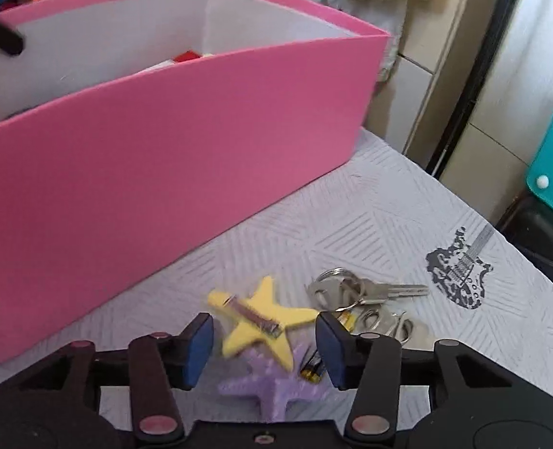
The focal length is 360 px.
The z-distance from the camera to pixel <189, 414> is 139 mm.
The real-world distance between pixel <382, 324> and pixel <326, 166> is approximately 124 mm.
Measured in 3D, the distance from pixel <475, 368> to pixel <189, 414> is 120 mm.
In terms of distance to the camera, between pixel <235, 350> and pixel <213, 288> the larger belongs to pixel <213, 288>.
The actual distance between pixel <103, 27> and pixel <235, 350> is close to 281 mm.
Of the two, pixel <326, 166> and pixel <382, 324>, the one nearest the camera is pixel <382, 324>.
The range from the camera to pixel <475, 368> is 74 mm.
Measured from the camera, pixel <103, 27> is 252 mm away.
